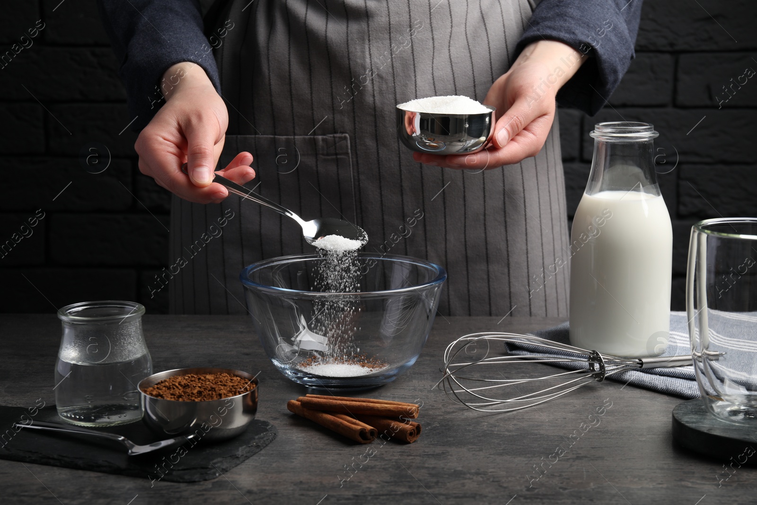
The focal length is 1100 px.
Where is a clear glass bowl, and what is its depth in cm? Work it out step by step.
Position in the image: (344, 318)
Edge pixels: (253, 319), (435, 315)
Size in pixels = sqrt((435 - 253)^2 + (319 - 315)^2) = 182 px
Real size: about 15.2 cm
Distance = focal length * real size / size in pixels = 1100 * 15.2 / 182 = 91.9 cm
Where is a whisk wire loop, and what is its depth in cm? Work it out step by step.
Position in the image: (527, 354)
Edge pixels: (434, 386), (688, 361)
Size in pixels = sqrt((688 - 434)^2 + (386 - 361)^2) = 255 px
Real size: about 21.6 cm
Distance = focal length * real size / size in pixels = 1100 * 21.6 / 255 = 93.2 cm
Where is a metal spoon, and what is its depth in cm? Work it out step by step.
Position in the image: (307, 226)
Edge pixels: (181, 167), (366, 242)
Size in pixels = sqrt((366 - 181)^2 + (242 - 167)^2) = 200 px
Real size: about 19.0 cm
Distance = focal length * real size / size in pixels = 1100 * 19.0 / 200 = 104.5 cm
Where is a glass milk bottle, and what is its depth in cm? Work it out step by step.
Position in the image: (622, 249)
Edge pixels: (620, 353), (624, 122)
Size in pixels = sqrt((624 - 620)^2 + (353 - 122)^2) = 231 px
Real size: about 20.1 cm
Distance = focal length * real size / size in pixels = 1100 * 20.1 / 231 = 95.7 cm
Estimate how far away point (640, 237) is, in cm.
94.7
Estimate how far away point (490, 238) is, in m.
1.234
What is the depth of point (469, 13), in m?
1.228
